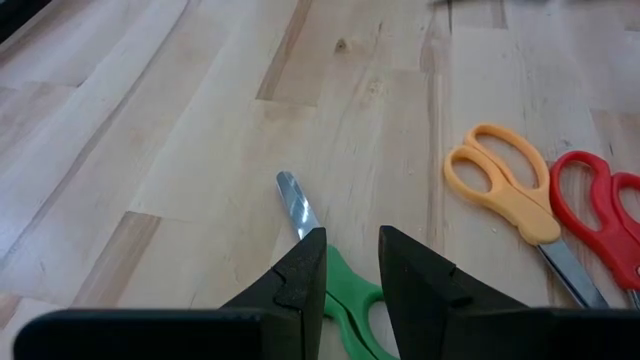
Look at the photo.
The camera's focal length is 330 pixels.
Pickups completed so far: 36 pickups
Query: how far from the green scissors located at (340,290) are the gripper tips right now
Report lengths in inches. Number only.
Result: 2
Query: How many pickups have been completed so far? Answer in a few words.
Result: 36 pickups
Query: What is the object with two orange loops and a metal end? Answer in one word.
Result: Scissors
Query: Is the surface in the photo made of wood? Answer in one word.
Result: Yes
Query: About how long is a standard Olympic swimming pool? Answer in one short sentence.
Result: An Olympic swimming pool is 50 metres long.
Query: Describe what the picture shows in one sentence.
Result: A black gripper is over a wooden surface where green, orange and red scissors are lying.
